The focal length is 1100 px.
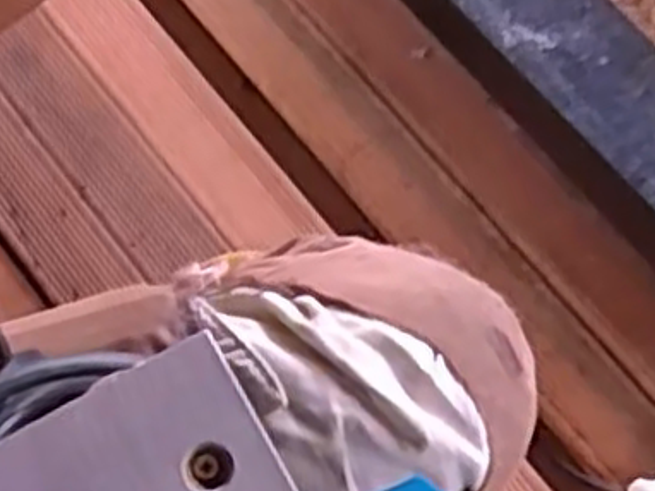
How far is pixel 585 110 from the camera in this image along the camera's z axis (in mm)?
859

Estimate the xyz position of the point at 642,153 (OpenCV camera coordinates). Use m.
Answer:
(0.241, -0.071, 0.849)

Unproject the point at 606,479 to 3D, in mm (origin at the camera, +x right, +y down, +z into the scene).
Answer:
(207, 173, 829)

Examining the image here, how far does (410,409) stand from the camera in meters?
0.407

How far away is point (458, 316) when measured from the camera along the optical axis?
0.440 meters

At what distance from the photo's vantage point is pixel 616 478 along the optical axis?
2.728 feet

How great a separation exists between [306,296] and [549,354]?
471 mm

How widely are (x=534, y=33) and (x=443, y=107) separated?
0.096 meters

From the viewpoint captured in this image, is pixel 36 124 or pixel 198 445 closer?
pixel 198 445

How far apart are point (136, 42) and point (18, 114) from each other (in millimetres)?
117

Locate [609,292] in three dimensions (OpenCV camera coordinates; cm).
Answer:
(22.3, 3.7, 87.9)

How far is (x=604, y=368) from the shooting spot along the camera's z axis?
864 millimetres

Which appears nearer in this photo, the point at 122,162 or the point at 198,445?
the point at 198,445

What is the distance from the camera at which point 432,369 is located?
1.367 ft

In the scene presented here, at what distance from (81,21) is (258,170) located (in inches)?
8.17

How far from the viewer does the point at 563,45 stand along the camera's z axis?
0.876 metres

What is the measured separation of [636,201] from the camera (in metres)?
0.871

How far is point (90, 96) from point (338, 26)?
0.219 metres

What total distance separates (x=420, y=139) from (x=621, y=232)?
177 mm

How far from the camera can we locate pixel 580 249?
88.3 cm

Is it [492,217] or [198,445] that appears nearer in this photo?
[198,445]
